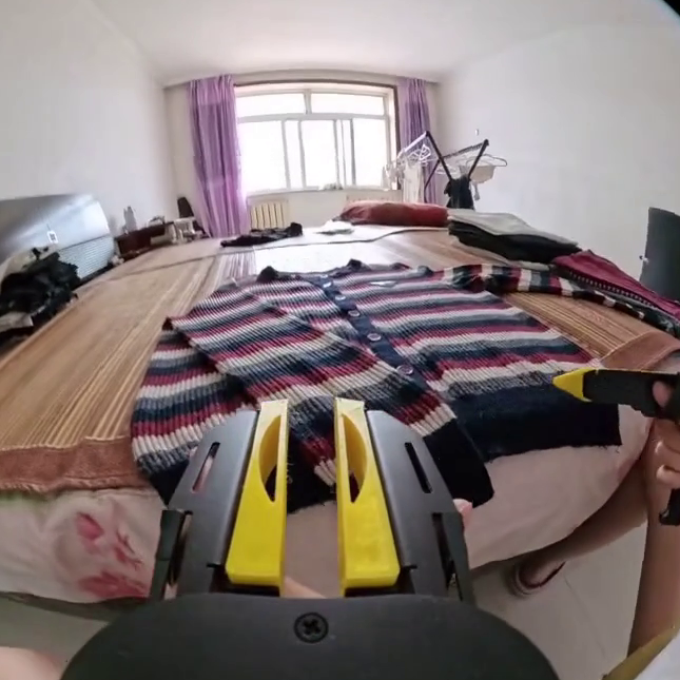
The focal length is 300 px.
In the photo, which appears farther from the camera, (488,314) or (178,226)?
(178,226)

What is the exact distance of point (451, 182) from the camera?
3.662 metres

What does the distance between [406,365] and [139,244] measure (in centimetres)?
323.6

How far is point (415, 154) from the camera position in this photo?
4074 millimetres

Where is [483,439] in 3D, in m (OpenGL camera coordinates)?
(0.173, -0.109, -0.317)

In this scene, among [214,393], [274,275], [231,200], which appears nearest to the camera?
[214,393]

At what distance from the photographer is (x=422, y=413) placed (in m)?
0.329

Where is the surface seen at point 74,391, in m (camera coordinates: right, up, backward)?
(-0.489, -0.071, -0.403)

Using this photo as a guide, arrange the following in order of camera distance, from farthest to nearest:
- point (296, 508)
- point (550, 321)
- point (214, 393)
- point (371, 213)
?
point (371, 213) → point (550, 321) → point (214, 393) → point (296, 508)

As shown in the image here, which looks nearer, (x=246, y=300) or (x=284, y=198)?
(x=246, y=300)

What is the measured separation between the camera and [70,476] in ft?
0.787

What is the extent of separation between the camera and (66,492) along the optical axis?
0.223 metres

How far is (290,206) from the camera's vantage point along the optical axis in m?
5.277

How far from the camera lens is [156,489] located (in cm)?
24.4

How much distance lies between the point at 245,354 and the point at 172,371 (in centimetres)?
13.0

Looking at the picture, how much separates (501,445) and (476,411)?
0.053 m

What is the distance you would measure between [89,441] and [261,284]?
2.284 feet

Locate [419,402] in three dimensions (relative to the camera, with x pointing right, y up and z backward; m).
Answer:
(0.095, -0.071, -0.343)

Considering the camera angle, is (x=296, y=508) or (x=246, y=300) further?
(x=246, y=300)

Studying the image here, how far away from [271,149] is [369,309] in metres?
5.519

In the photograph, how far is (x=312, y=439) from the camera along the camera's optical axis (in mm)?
284

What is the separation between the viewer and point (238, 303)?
73.0 centimetres

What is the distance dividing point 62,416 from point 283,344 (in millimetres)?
404
